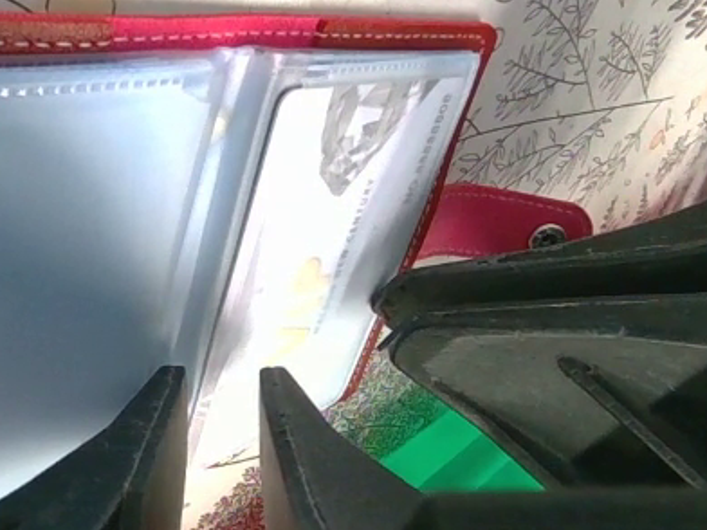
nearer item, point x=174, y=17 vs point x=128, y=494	point x=128, y=494
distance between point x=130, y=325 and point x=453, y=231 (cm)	10.5
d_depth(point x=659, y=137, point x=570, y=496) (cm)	28.0
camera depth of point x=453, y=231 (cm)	20.7
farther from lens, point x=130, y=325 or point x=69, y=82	point x=130, y=325
